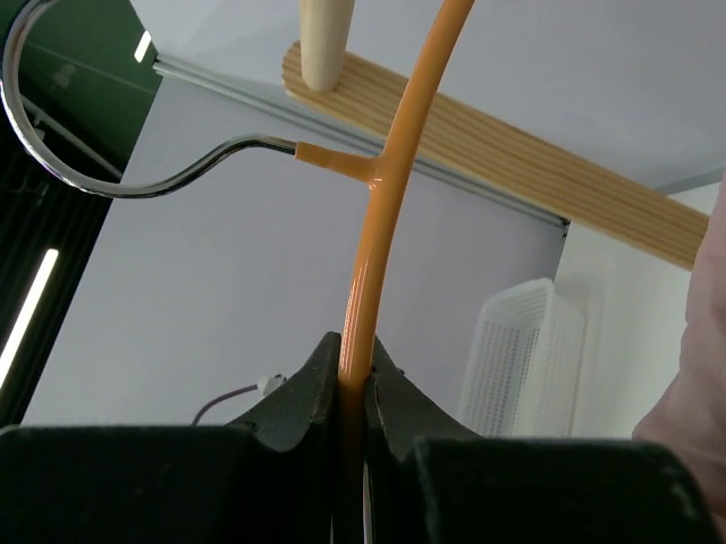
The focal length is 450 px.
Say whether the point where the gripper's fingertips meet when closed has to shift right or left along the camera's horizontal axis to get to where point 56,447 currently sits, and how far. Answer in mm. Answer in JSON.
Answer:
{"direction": "left", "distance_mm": 20}

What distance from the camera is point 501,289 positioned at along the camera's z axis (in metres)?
1.021

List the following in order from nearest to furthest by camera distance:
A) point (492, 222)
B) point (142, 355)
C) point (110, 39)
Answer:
point (142, 355)
point (492, 222)
point (110, 39)

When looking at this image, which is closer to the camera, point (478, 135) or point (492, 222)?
point (478, 135)

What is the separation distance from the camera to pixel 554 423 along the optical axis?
0.729m

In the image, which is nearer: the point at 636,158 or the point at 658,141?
the point at 658,141

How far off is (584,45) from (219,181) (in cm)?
69.8

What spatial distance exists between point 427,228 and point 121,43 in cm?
116.6

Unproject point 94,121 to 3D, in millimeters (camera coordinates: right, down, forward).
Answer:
(-1296, -745, 2124)

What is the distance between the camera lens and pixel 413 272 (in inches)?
38.89

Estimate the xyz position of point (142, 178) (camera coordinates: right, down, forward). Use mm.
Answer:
(-449, -198, 897)

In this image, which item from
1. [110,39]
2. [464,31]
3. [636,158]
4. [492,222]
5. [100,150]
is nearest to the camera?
[464,31]

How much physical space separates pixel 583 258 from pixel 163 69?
0.927 metres

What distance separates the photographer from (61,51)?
1453 millimetres

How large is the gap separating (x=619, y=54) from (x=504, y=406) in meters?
0.692

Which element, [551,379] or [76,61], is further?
[76,61]

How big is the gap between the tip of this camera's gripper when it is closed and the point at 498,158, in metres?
0.256

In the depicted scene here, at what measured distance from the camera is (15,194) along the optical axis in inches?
95.82

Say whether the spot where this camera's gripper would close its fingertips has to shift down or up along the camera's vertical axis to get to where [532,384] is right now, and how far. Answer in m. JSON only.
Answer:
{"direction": "down", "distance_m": 0.156}

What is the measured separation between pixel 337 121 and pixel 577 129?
47.1 cm

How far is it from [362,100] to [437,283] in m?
0.700

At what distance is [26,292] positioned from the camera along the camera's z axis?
2.616 m

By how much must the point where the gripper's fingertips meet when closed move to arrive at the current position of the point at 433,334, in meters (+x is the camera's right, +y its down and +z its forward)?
(0.162, 0.112, 0.842)

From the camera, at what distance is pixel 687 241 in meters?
0.376

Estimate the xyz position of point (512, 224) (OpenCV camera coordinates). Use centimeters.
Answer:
(34.7, -11.8, 103.1)

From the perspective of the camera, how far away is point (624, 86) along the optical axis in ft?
1.816

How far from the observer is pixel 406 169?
10.5 centimetres
